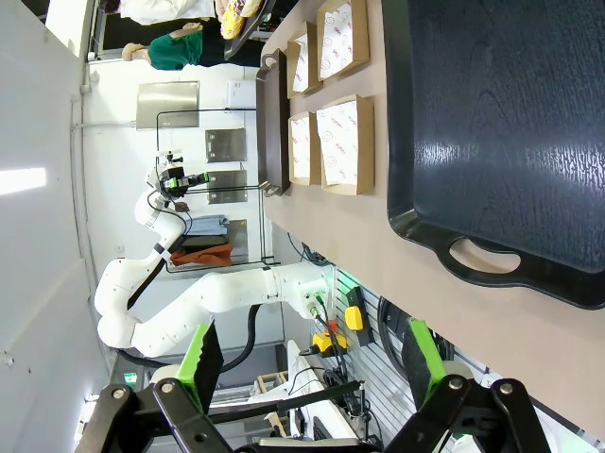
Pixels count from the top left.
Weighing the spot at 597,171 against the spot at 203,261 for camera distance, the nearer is the spot at 597,171.
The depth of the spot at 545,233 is 0.7 ft.
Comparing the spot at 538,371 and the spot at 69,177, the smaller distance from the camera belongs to the spot at 538,371.
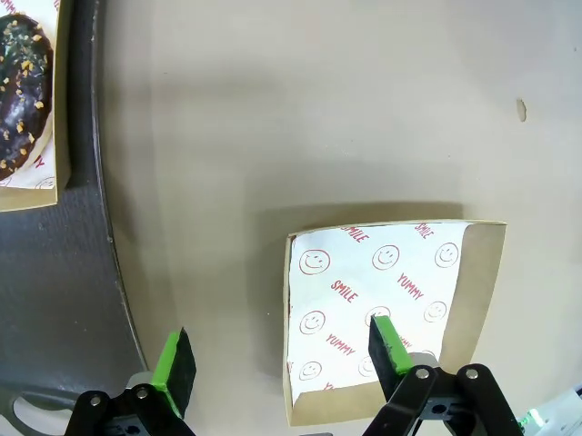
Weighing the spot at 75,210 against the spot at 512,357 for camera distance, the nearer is the spot at 75,210.
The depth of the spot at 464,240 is 0.7 ft.
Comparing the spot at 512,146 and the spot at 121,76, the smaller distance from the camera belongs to the spot at 121,76.
